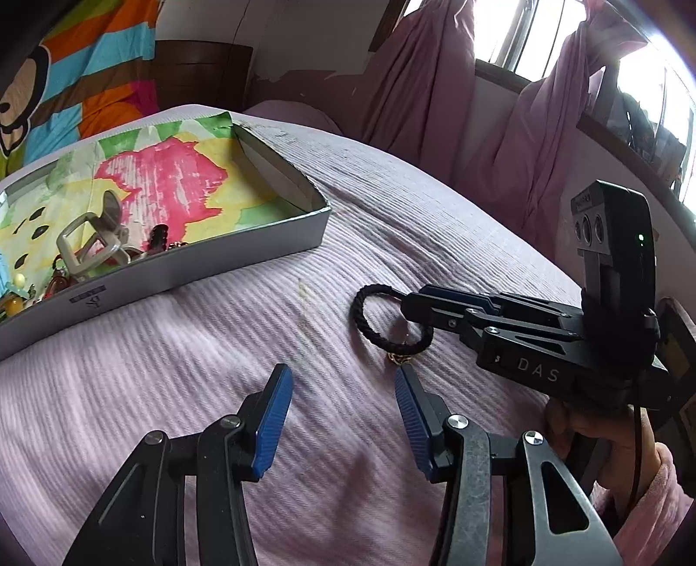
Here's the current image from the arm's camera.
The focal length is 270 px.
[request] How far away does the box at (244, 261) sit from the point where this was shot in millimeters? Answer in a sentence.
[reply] The distance from the camera to the box at (244, 261) is 156 millimetres.
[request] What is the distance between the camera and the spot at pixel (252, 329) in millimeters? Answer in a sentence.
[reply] From the lens, the spot at pixel (252, 329) is about 132 millimetres away.
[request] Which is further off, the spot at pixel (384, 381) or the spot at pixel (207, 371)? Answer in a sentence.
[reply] Comparing how far the spot at pixel (384, 381) and the spot at pixel (207, 371) are from the camera, the farther is the spot at pixel (384, 381).
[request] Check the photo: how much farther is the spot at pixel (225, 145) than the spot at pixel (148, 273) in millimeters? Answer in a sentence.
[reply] The spot at pixel (225, 145) is farther from the camera than the spot at pixel (148, 273) by 145 millimetres.
